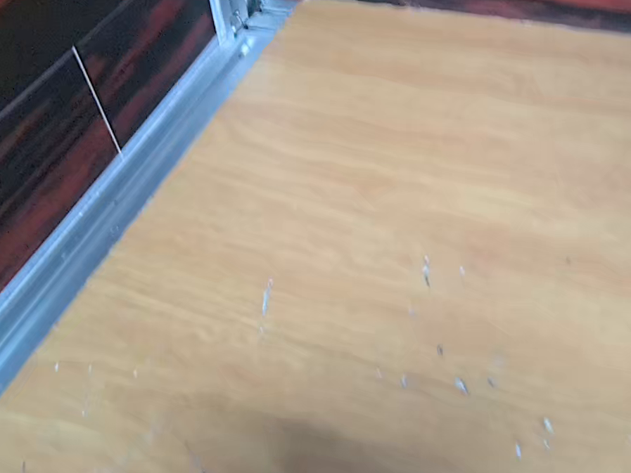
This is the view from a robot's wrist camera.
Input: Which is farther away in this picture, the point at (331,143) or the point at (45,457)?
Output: The point at (331,143).
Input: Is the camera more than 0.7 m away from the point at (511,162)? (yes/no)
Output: No.
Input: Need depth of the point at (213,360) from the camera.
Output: 0.224 m.
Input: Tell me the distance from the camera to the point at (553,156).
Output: 0.295 m.
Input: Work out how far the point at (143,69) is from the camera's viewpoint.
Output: 0.417 m.
